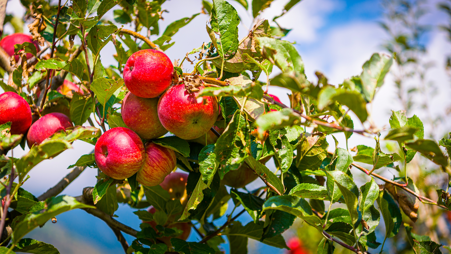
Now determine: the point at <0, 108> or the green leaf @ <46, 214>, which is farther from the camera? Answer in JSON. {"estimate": "point at <0, 108>"}
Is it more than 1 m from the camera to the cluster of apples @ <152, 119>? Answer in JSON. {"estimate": false}
